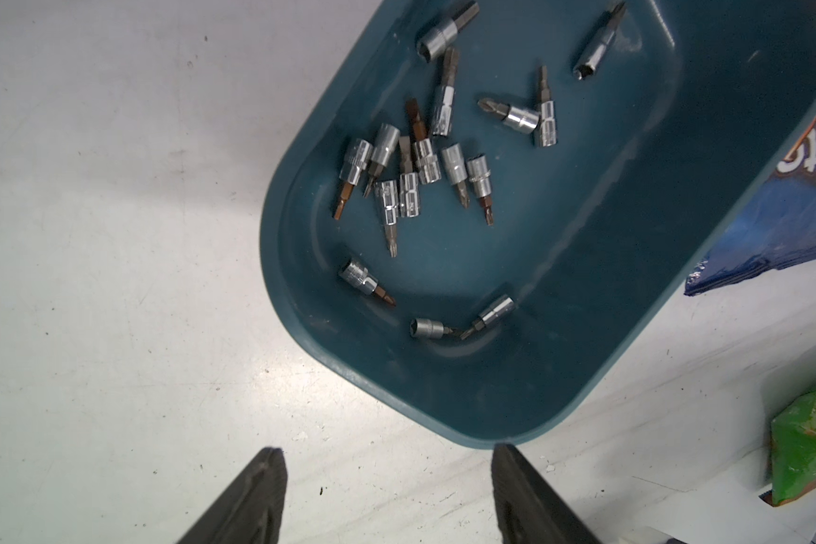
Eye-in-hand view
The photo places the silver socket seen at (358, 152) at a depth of 15.2 centimeters.
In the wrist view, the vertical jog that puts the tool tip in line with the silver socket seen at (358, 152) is 6.9 centimeters up.
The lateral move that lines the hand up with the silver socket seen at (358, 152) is 0.7 centimeters left.
